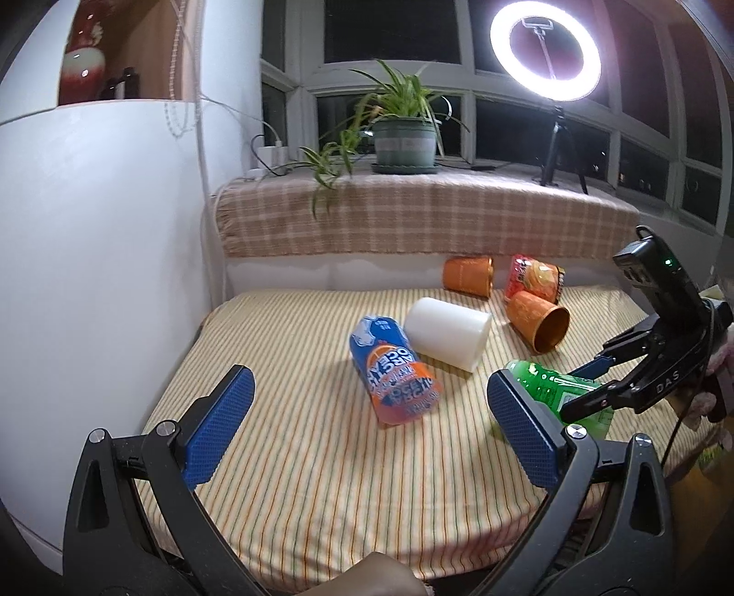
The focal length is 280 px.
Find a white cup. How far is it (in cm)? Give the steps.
Position in the image: (447, 333)
Edge pixels: (437, 360), (453, 304)
Span in pixels = sqrt((453 - 437)^2 + (360 - 304)^2) = 58 px
Actual span ≈ 6.9 cm
Depth = focal length * actual span / span in pixels = 280 * 6.9 / 58 = 33.3 cm
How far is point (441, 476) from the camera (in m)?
0.206
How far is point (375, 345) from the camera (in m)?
0.290
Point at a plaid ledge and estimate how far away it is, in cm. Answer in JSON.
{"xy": [413, 216], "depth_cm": 46.6}
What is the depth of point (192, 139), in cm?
38.7
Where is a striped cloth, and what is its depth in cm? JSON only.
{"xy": [321, 459], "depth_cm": 22.9}
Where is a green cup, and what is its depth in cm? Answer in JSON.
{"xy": [558, 390], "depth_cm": 18.9}
